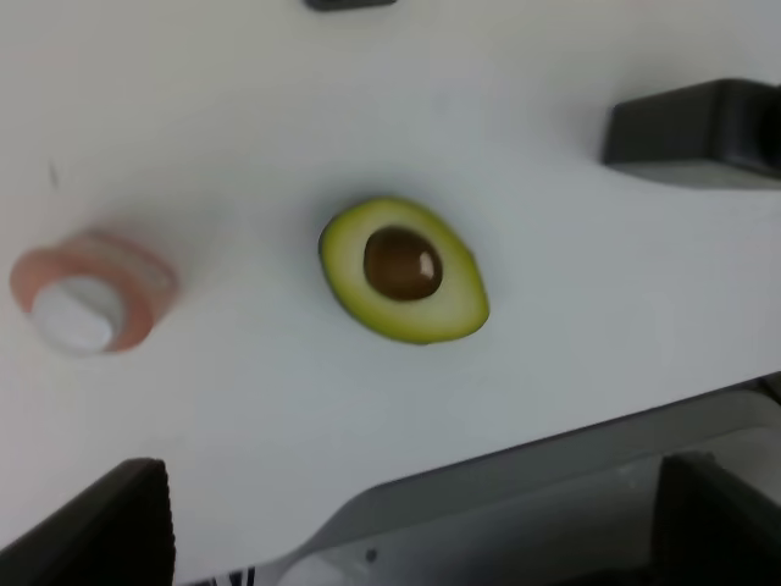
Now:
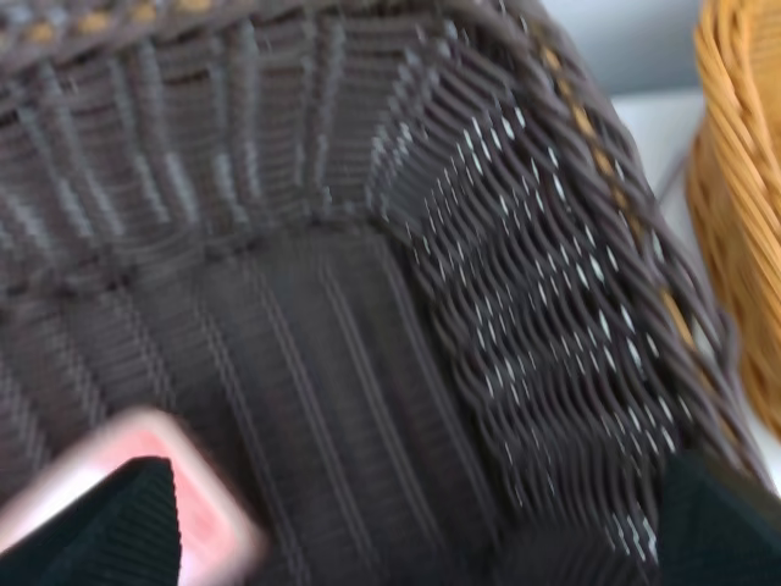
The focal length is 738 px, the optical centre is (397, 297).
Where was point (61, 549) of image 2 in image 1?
on the gripper
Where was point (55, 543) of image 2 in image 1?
on the gripper
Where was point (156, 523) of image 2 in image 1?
on the gripper
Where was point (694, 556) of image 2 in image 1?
on the gripper
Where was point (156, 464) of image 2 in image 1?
on the gripper
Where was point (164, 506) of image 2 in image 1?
on the gripper
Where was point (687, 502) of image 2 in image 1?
on the gripper
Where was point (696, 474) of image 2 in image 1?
on the gripper
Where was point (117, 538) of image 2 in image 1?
on the gripper
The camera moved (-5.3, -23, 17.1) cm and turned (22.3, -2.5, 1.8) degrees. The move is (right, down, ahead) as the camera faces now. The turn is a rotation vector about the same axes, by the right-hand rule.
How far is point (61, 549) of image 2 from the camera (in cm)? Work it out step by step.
Match in image 1: it moves with the camera, so can't triangulate
Estimated depth ≈ 9.0 cm
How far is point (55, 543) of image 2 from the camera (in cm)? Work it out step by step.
Match in image 1: it moves with the camera, so can't triangulate
Estimated depth ≈ 9.2 cm
